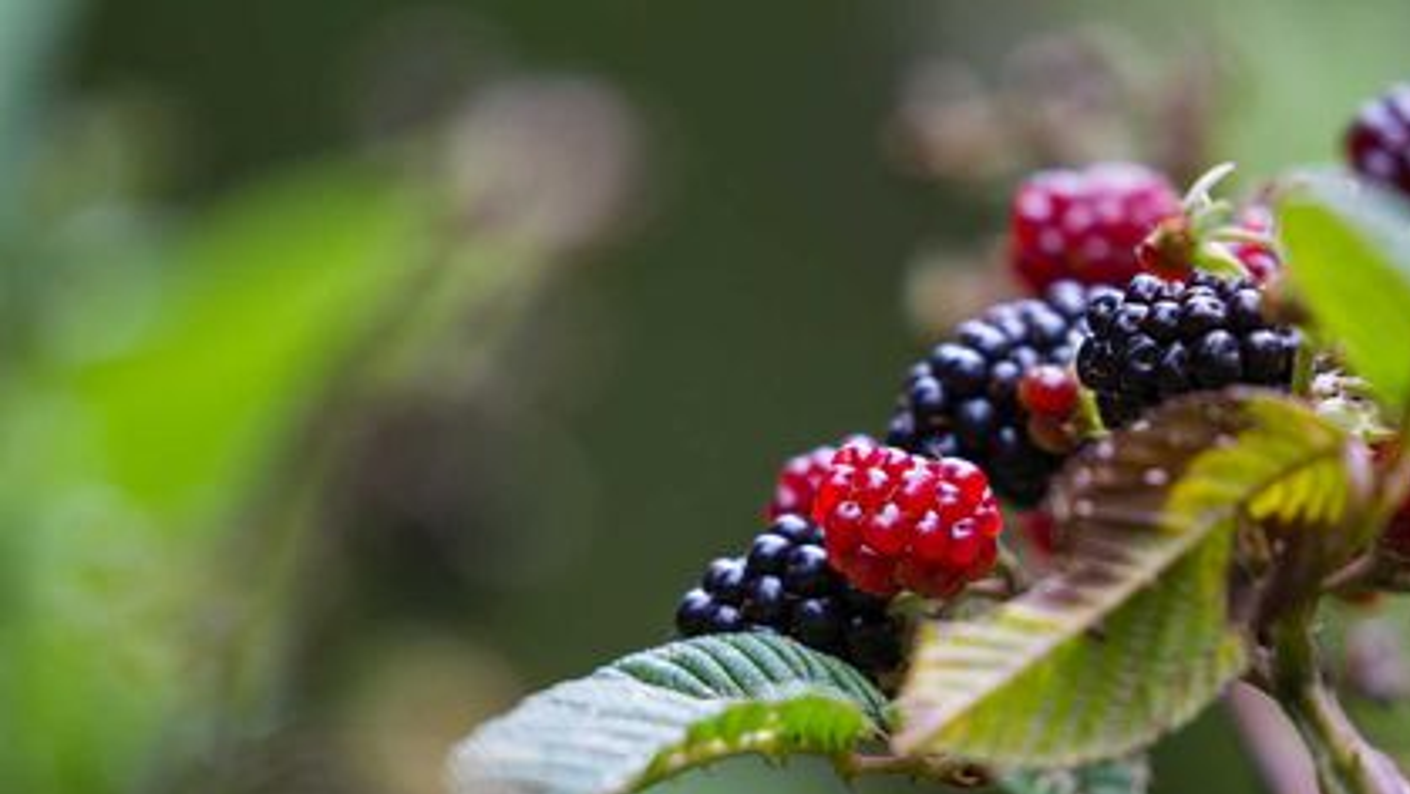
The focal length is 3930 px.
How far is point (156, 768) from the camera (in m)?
0.568
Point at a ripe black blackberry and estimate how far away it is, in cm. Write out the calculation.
Location: (1179, 344)
Endpoints: (1078, 358), (1293, 328)
Apparent size = sqrt((1293 - 1078)^2 + (358 - 328)^2) = 217 px
Physical size: about 1.9 cm
Distance = focal length * physical size / apparent size = 3930 * 1.9 / 217 = 34.4 cm
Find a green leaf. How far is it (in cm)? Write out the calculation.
Location: (1129, 590)
Endpoints: (960, 755), (1310, 412)
Apparent size = sqrt((1310 - 960)^2 + (755 - 412)^2) = 490 px
Physical size: about 3.9 cm
Distance = focal length * physical size / apparent size = 3930 * 3.9 / 490 = 31.3 cm
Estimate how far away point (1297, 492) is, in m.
0.313
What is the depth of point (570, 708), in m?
0.315
